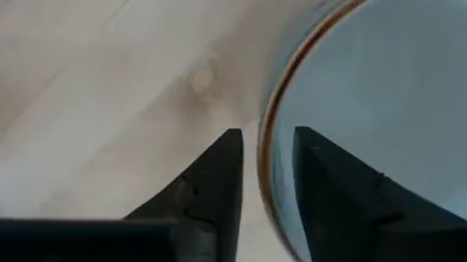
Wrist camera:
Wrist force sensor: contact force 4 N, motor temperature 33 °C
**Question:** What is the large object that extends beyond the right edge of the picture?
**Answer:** It is a round, pale blue-grey dish with a brown rim.

**Question:** How far away along the pointing direction is the point at pixel (444,111) from the gripper fingertips? Use centimetres.
**Answer:** About 6.5 cm

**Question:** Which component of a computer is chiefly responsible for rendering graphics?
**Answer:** The graphics processing unit (GPU)

**Question:** distance left right from fingers to the point at pixel (444,111)? Use centimetres.
**Answer:** Right 9.3 cm

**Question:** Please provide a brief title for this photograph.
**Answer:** Gripper at the Rim of a Dish

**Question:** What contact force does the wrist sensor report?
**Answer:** 4 N

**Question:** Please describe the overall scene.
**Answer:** A round, pale blue-grey dish with a brown rim rests on a light wooden surface and is only partly in view. Two dark gripper fingers reach up from the bottom of the picture, one on either side of the rim. The image is somewhat blurred.

